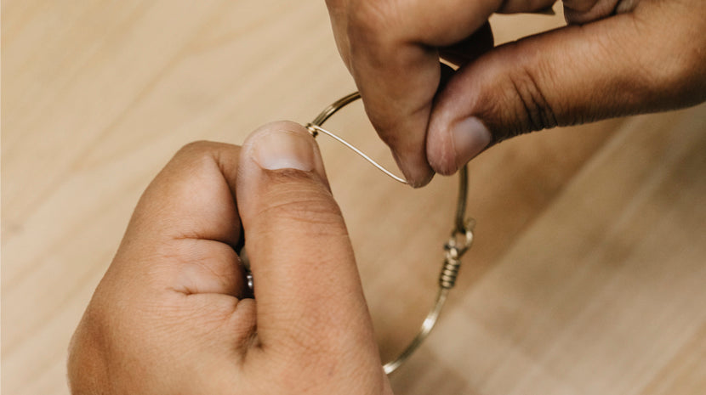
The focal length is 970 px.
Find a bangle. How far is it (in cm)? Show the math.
Pixel: (449, 247)
Endpoints: (334, 102), (444, 301)
Size in pixels = √((444 - 334)² + (301 - 102)²) = 227 px
Real size ≈ 5.6 cm
Distance = focal length · real size / size in pixels = 970 · 5.6 / 227 = 23.9 cm
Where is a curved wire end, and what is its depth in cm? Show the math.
Pixel: (353, 149)
Endpoints: (307, 123), (408, 183)
Size in pixels = √((408 - 307)² + (183 - 123)²) = 117 px
Real size ≈ 2.7 cm
Distance = focal length · real size / size in pixels = 970 · 2.7 / 117 = 22.4 cm
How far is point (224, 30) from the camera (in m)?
0.265
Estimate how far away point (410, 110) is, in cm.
19.9
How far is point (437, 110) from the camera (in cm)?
20.1
